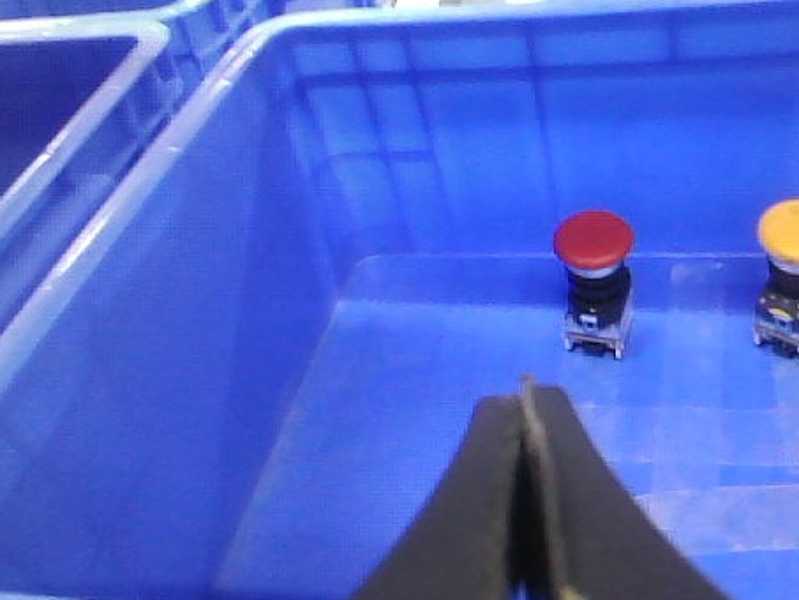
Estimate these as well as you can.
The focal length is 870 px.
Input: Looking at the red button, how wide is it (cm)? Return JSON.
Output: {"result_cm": 4}
